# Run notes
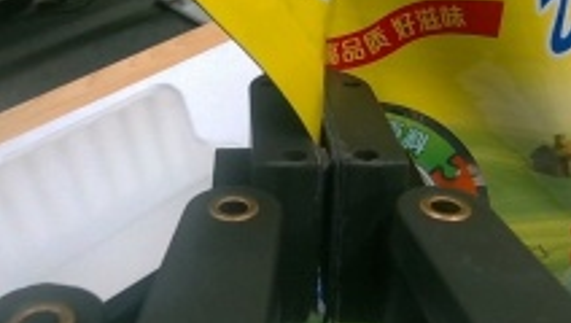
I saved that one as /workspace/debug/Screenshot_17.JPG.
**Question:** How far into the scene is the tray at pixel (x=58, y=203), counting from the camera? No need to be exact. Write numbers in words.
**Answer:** Twenty-five centimetres

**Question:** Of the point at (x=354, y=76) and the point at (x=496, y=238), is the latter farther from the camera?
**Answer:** No

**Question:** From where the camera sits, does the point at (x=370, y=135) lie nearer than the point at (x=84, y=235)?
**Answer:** Yes

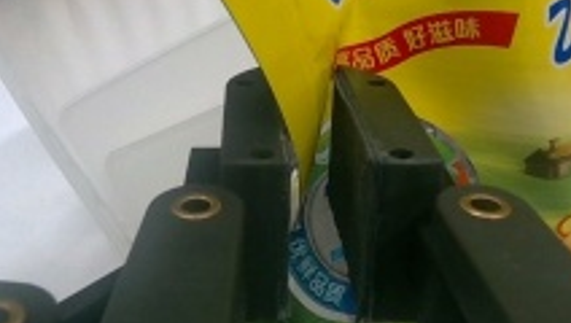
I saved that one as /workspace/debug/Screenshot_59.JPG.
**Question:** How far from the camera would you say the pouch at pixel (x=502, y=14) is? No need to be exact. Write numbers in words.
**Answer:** Ten centimetres

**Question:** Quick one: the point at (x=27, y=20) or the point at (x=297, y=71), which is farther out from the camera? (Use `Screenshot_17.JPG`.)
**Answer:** The point at (x=27, y=20)

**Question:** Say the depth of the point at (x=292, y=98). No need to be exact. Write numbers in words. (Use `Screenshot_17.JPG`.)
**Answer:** Nine centimetres

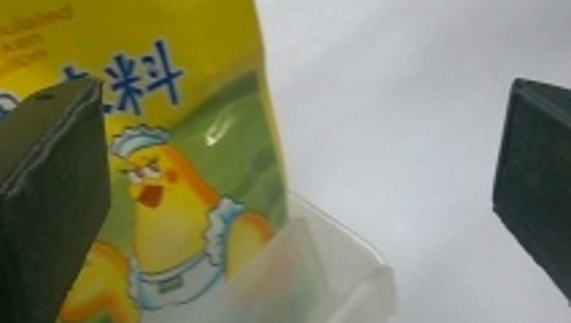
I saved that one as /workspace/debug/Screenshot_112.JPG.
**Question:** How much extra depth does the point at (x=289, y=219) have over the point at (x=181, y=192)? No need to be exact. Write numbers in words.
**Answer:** Three centimetres

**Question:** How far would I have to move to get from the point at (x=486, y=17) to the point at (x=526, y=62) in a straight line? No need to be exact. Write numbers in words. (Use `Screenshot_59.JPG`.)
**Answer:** One centimetre

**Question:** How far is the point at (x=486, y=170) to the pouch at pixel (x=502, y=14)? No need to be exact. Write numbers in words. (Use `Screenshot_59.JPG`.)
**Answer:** Three centimetres

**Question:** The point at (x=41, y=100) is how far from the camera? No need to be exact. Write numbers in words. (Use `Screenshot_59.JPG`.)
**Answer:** Twenty centimetres

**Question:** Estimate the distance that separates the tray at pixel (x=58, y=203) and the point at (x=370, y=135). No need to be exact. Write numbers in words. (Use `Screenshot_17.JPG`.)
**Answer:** Twenty centimetres

